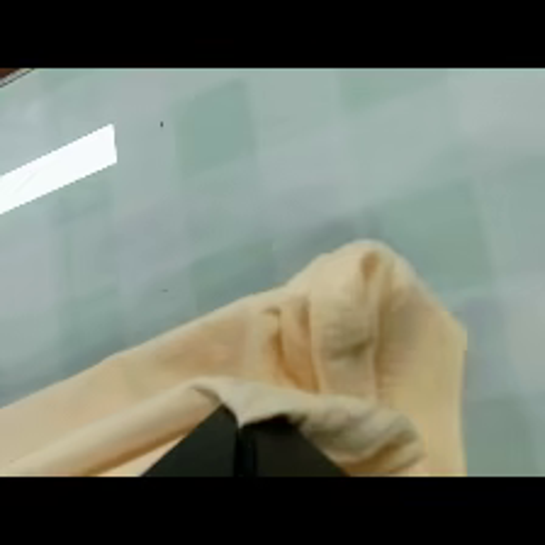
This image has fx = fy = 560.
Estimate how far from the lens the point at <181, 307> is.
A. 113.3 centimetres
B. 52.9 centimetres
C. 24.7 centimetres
C. 24.7 centimetres

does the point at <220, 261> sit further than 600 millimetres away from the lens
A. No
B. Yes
A. No

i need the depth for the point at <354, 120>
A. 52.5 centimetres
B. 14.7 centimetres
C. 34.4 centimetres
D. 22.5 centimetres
D. 22.5 centimetres

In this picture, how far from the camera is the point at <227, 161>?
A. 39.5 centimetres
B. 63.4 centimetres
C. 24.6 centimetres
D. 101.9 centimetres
C. 24.6 centimetres

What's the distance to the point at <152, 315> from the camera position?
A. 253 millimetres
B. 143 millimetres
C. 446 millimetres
A. 253 millimetres

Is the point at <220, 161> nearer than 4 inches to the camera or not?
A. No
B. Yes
A. No

